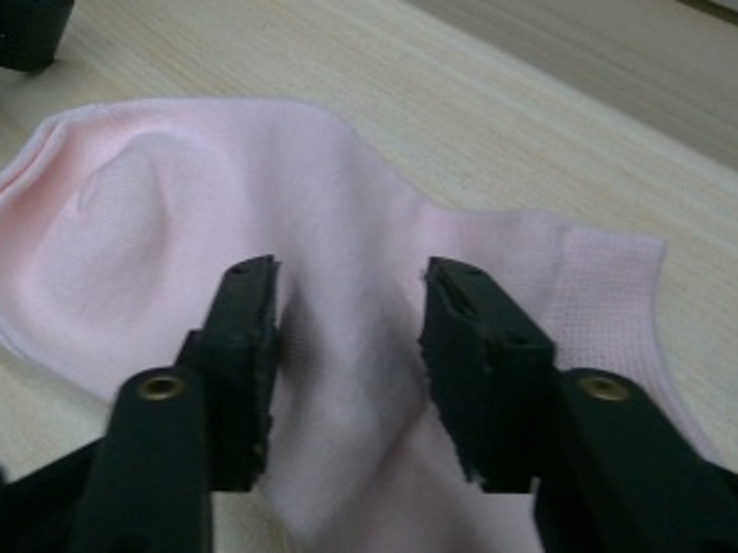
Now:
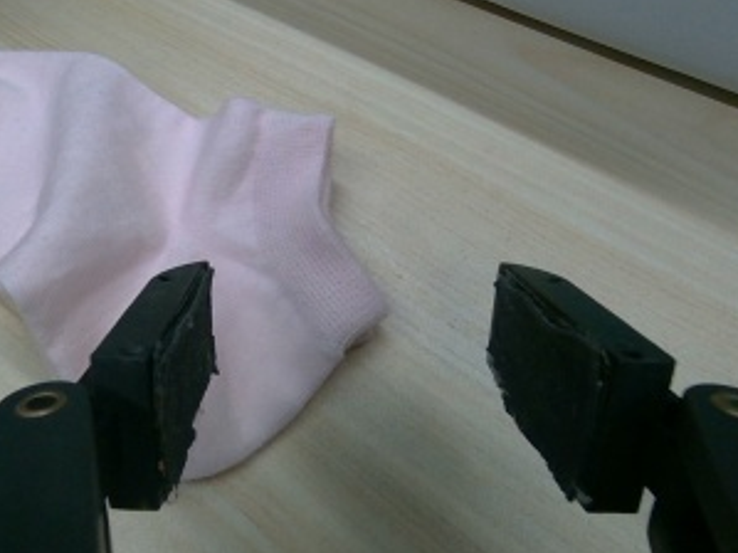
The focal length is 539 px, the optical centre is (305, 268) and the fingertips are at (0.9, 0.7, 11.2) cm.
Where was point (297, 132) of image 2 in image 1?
[616, 262]
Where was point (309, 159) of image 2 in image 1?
[634, 303]
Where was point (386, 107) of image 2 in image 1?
[688, 200]
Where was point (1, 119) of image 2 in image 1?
[190, 198]
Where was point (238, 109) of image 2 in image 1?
[536, 228]
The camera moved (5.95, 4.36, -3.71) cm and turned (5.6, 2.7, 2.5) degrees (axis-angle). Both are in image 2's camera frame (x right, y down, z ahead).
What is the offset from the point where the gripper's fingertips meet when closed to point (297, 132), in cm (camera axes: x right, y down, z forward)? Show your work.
Same point in image 1: (616, 262)
Lens distortion: small
With the camera's turn undone = (616, 262) rotated by (-5.6, -2.7, -2.5) degrees = (584, 302)
Shift in x = 584 - 297 = 287 px
Pixels from centre = 584 - 305 = 279 px
Depth = (focal length × move right - pixels from centre × move ahead) / shift = (539 × 5.95 - 279 × (-3.71)) / 287 = (3207.05 - (-1035.09)) / 287 = 4242.14 / 287 = 14.8 cm
Right of the camera = (x - centre x) × depth / focal length = (297 - 305) × 14.8 / 539 = -0.2 cm
Down from the camera = (y - centre y) × depth / focal length = (132 - 268) × 14.8 / 539 = -3.7 cm
Offset = (right, down, depth) - fingertips = (-0.2, -3.7, 14.8) - (0.9, 0.7, 11.2) = (-1.1, -4.4, 3.6) cm
Between the fingers? no
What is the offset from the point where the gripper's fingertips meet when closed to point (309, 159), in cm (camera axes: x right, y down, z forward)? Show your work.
Same point in image 1: (634, 303)
Lens distortion: small
With the camera's turn undone = (634, 303) rotated by (-5.6, -2.7, -2.5) degrees = (605, 341)
Shift in x = 605 - 309 = 296 px
Pixels from centre = 605 - 305 = 300 px
Depth = (focal length × move right - pixels from centre × move ahead) / shift = (539 × 5.95 - 300 × (-3.71)) / 296 = (3207.05 - (-1113)) / 296 = 4320.05 / 296 = 14.6 cm
Right of the camera = (x - centre x) × depth / focal length = (309 - 305) × 14.6 / 539 = 0.1 cm
Down from the camera = (y - centre y) × depth / focal length = (159 - 268) × 14.6 / 539 = -3.0 cm
Offset = (right, down, depth) - fingertips = (0.1, -3.0, 14.6) - (0.9, 0.7, 11.2) = (-0.8, -3.7, 3.4) cm
Between the fingers? no
